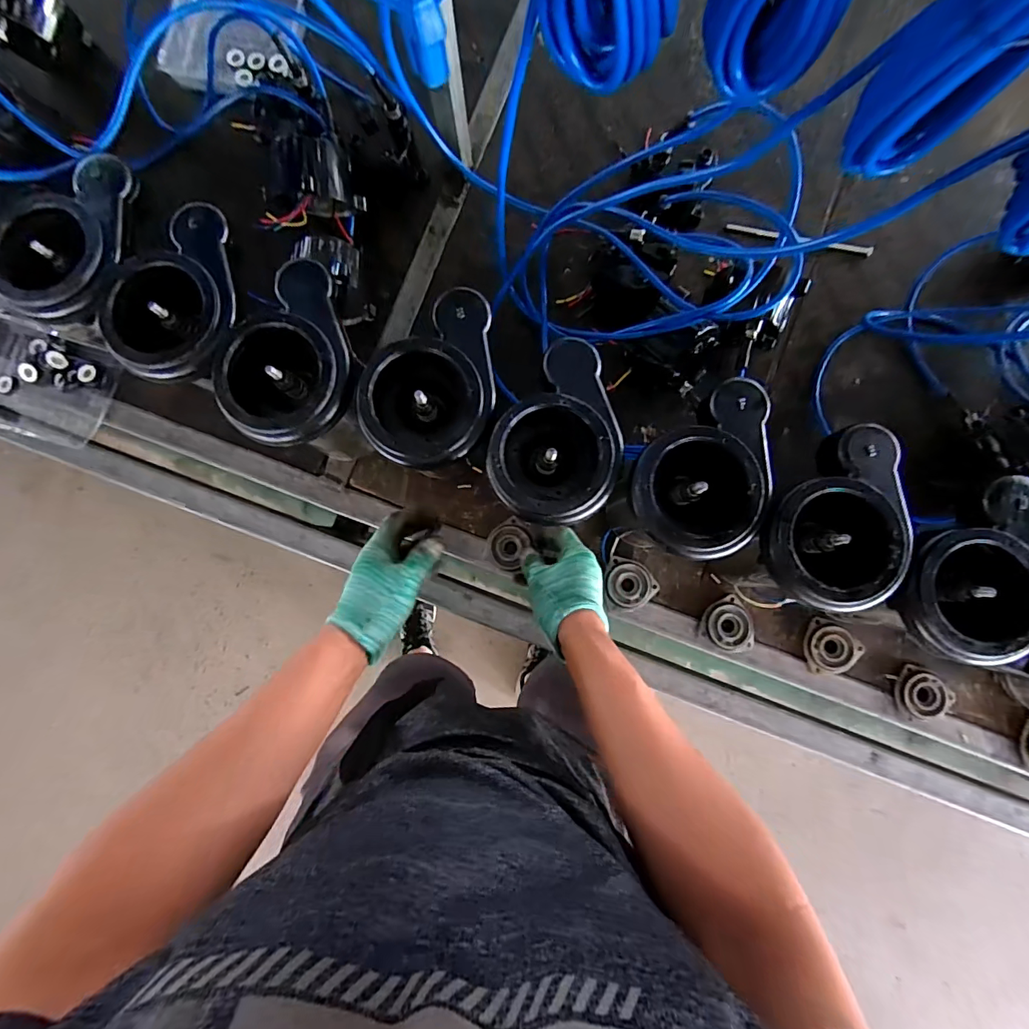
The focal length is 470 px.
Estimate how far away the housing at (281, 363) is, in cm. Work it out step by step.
Edge pixels: (290, 260), (290, 446)
True size ≈ 17.8 cm
Size in the image = 446 - 260 = 186 px
Depth = focal length · true size / size in the image = 470 · 17.8 / 186 = 45.0 cm
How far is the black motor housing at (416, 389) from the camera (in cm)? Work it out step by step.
Edge pixels: (447, 291), (446, 465)
True size ≈ 16.5 cm
Size in the image = √((447 - 446)² + (465 - 291)²) = 174 px
Depth = focal length · true size / size in the image = 470 · 16.5 / 174 = 44.6 cm
